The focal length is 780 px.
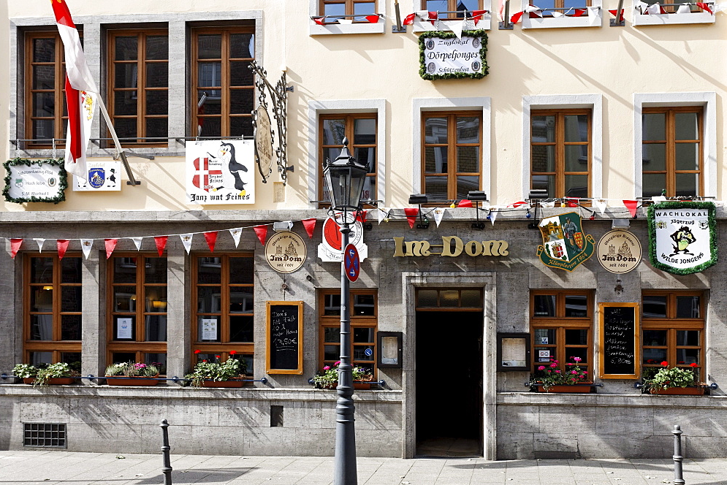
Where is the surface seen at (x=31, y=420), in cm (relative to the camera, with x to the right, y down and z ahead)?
(-572, 307, 1336)

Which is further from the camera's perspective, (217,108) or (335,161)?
(217,108)

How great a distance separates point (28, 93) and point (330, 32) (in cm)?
554

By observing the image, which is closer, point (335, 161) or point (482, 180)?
point (335, 161)

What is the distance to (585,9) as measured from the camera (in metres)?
12.6

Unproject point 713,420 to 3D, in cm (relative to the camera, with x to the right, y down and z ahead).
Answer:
(547, 278, 1212)

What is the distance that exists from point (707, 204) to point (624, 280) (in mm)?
1725

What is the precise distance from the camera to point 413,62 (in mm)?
12899

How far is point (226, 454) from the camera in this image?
1298cm

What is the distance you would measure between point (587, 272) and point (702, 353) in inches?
89.3

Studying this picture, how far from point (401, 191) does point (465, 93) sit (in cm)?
193

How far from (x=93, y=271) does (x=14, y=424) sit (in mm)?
2972

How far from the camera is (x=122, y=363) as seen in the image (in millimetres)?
13454

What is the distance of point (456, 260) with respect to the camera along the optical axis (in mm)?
12679

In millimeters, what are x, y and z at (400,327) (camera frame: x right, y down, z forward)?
(603, 1404, 12788)

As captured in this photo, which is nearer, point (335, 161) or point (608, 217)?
point (335, 161)

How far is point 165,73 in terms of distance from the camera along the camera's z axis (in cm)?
1371

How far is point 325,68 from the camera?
13.0 m

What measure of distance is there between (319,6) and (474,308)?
18.8ft

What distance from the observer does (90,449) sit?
13.2m

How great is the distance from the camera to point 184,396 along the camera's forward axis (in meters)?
13.0
